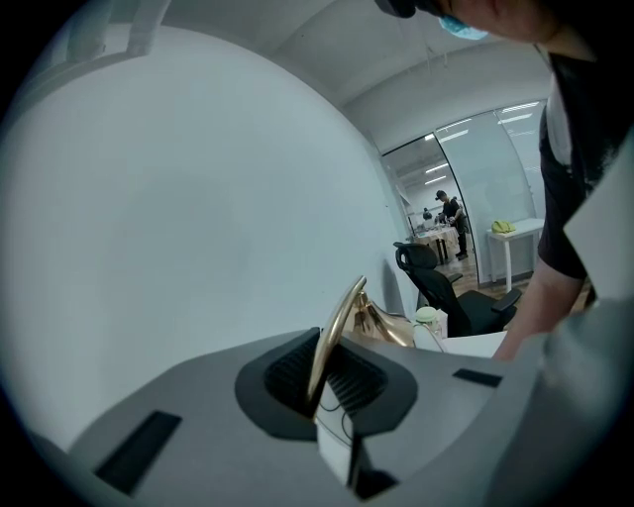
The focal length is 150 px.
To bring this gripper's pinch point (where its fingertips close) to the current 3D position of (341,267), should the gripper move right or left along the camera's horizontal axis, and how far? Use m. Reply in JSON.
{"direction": "right", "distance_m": 0.077}

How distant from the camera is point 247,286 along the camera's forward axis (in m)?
0.278

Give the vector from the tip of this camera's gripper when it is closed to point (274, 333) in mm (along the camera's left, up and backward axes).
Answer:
(102, -121, -187)

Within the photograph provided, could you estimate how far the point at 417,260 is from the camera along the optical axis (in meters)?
0.698

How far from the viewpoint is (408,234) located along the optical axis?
144.1cm

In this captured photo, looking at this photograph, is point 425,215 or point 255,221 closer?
point 255,221

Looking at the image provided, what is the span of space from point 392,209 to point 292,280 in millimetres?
1543

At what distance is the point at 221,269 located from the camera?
0.810ft

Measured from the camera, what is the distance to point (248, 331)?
256 mm

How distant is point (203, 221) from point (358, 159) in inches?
47.35

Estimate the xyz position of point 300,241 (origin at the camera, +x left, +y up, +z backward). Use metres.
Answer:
(0.049, 0.036, -0.417)

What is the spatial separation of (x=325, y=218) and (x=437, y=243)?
349.6 centimetres

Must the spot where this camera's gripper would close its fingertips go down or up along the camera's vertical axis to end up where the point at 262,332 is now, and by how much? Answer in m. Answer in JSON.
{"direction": "down", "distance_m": 0.109}

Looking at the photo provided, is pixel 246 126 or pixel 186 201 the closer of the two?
pixel 186 201

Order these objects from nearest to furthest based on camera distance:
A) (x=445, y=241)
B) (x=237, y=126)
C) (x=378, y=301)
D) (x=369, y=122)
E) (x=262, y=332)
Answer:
(x=262, y=332)
(x=237, y=126)
(x=378, y=301)
(x=369, y=122)
(x=445, y=241)

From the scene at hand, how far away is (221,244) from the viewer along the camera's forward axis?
0.839 ft

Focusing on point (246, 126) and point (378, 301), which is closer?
point (246, 126)

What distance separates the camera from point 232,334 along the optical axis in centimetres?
23.2

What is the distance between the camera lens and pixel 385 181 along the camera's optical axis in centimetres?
160.5

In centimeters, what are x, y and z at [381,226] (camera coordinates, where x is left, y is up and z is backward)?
(-47.7, 20.6, -105.9)

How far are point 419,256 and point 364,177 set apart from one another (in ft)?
2.373

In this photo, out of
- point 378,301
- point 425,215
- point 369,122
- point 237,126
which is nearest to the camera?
point 237,126

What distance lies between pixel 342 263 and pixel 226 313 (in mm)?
412

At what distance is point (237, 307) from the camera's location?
25.3 centimetres

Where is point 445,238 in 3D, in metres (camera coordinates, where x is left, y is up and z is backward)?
(-2.716, 0.335, -2.620)

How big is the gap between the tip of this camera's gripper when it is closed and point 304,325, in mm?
286

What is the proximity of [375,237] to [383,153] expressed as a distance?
1.893m
